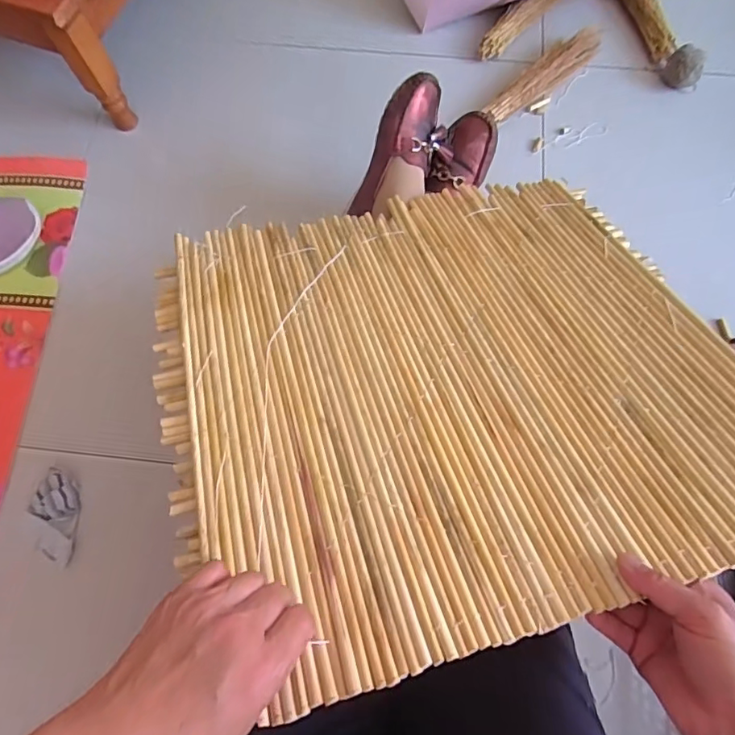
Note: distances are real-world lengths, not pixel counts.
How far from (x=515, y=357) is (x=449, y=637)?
24.2 centimetres

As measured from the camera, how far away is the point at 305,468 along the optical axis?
408 millimetres

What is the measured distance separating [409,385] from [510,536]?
15.3 centimetres

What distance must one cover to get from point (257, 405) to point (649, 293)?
38.8 cm

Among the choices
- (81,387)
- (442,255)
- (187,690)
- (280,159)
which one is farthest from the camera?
(280,159)

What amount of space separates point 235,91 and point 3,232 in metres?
0.485

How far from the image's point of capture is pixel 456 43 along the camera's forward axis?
3.105 ft

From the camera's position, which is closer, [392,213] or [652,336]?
[652,336]

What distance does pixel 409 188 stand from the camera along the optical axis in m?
0.639

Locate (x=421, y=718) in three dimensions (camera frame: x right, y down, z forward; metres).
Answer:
(0.042, 0.273, 0.390)

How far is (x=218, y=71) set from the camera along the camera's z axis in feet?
3.111

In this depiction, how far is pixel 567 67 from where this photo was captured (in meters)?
0.882

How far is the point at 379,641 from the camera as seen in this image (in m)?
0.328

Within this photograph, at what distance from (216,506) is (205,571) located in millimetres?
97

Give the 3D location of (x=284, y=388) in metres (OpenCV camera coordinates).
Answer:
(-0.075, 0.020, 0.458)

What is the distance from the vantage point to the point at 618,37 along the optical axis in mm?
916

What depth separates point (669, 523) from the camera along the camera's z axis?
1.161 ft

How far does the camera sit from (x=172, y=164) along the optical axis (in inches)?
37.22

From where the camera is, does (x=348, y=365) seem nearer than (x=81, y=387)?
Yes

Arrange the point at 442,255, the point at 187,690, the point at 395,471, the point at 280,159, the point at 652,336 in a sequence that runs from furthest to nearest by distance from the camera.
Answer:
1. the point at 280,159
2. the point at 442,255
3. the point at 652,336
4. the point at 395,471
5. the point at 187,690

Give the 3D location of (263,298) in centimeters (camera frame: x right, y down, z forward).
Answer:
(-10.9, -7.3, 52.9)

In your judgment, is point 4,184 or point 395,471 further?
point 4,184

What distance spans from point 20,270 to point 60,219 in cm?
10.6
